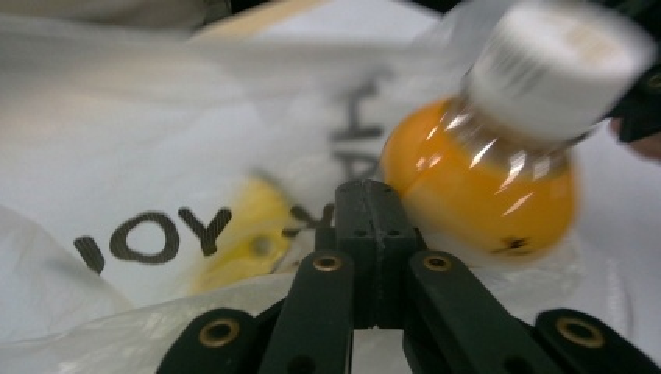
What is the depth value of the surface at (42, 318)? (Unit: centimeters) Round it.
Approx. 18 centimeters

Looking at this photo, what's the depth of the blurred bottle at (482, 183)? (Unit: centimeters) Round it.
Approx. 10 centimeters

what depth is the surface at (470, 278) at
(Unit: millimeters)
Approx. 66 millimeters

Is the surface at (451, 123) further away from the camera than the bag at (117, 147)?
Nope

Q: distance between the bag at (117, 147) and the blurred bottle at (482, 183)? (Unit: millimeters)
Approx. 250 millimeters

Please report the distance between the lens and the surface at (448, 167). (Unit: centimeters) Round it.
Approx. 10 centimeters

